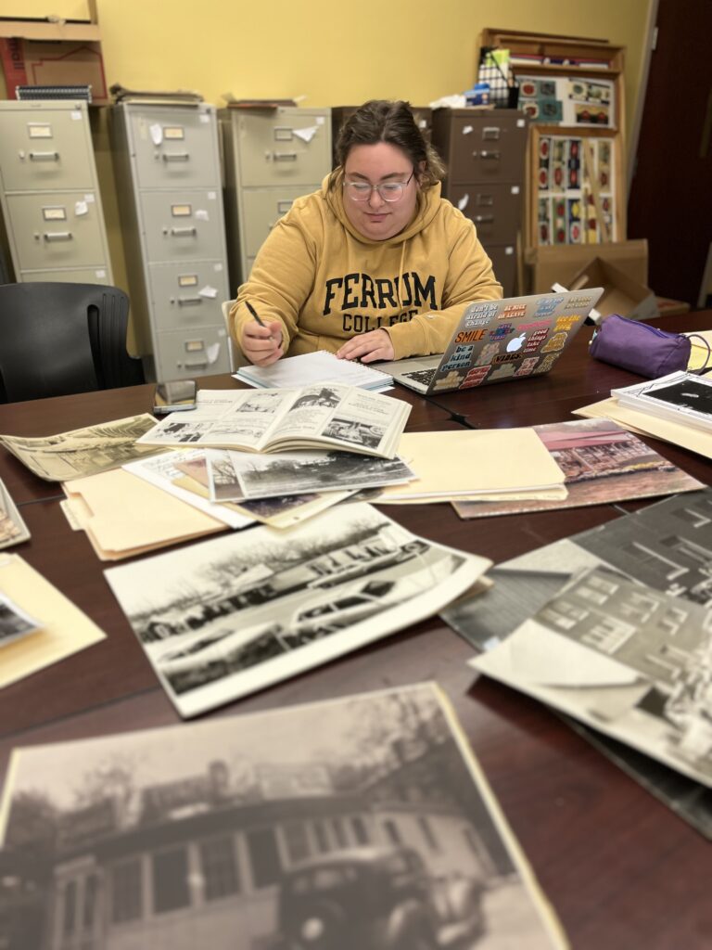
Q1. Need depth of the open book near 287,420 from the camera.
A1. The scene depth at the open book near 287,420 is 1.12 metres.

Q2. What's the camera depth reading for the beige folder near 476,467?
A2. The distance between the lens and the beige folder near 476,467 is 1.07 metres.

Q3. distance camera the spiral notebook near 313,372
A3. The distance between the lens and the spiral notebook near 313,372 is 1.36 metres.

